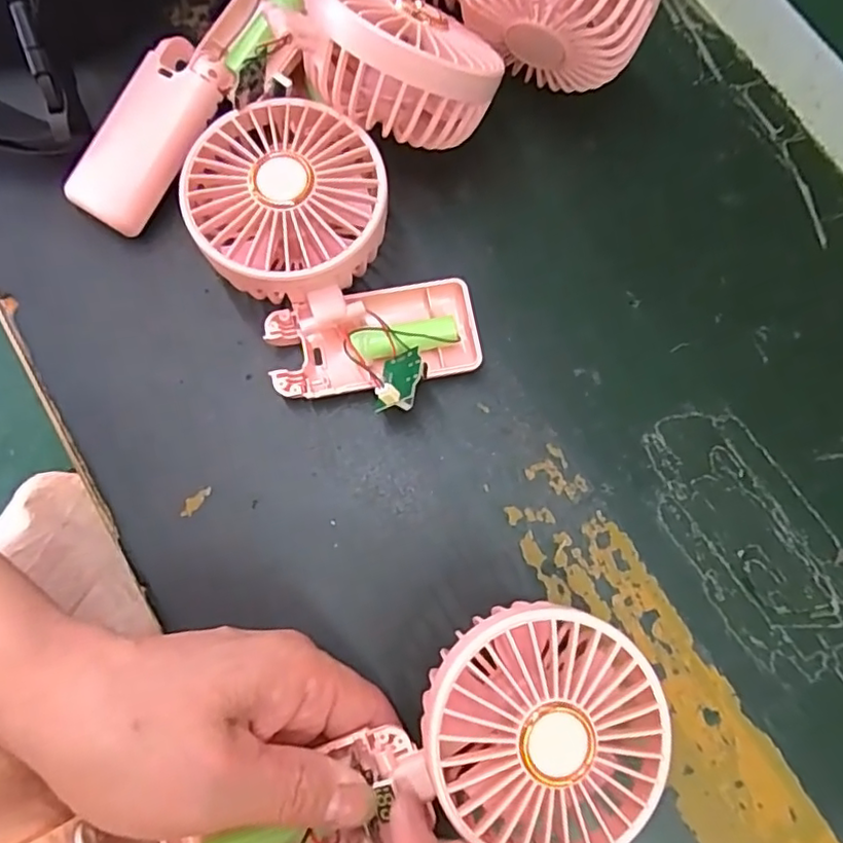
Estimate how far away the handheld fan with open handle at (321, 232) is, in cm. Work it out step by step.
Edge pixels: (246, 107), (408, 408)
Physical size: about 15.5 cm
Size in pixels = sqrt((408 - 246)^2 + (408 - 107)^2) = 342 px
Focal length: about 620 px
Depth = focal length * physical size / size in pixels = 620 * 15.5 / 342 = 28.1 cm
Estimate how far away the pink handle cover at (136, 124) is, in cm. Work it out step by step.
Edge pixels: (204, 54), (100, 221)
Physical size: about 9.3 cm
Size in pixels = sqrt((204 - 100)^2 + (221 - 54)^2) = 197 px
Depth = focal length * physical size / size in pixels = 620 * 9.3 / 197 = 29.3 cm
